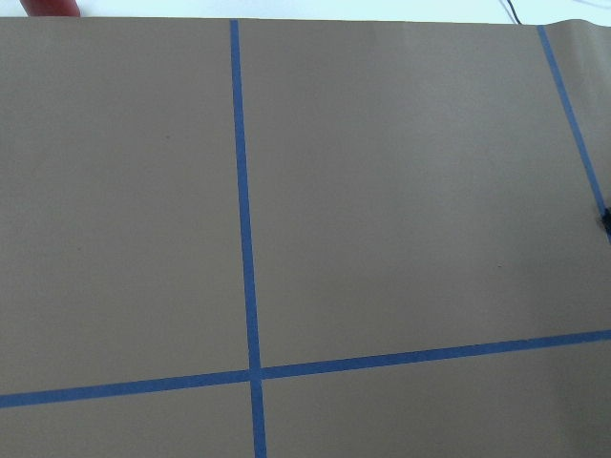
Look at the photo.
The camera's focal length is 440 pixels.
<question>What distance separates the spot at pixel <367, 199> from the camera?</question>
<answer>Roughly 468 mm</answer>
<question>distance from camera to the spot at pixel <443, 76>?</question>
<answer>Roughly 534 mm</answer>
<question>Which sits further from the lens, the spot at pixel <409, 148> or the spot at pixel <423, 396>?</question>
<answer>The spot at pixel <409, 148></answer>
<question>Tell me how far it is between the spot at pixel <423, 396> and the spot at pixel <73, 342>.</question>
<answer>Roughly 317 mm</answer>
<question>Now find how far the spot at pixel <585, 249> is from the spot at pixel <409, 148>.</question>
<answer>Roughly 221 mm</answer>
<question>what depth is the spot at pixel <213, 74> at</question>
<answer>Roughly 494 mm</answer>
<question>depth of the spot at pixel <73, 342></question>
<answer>Roughly 387 mm</answer>
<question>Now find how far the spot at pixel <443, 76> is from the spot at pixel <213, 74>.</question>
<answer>Roughly 272 mm</answer>
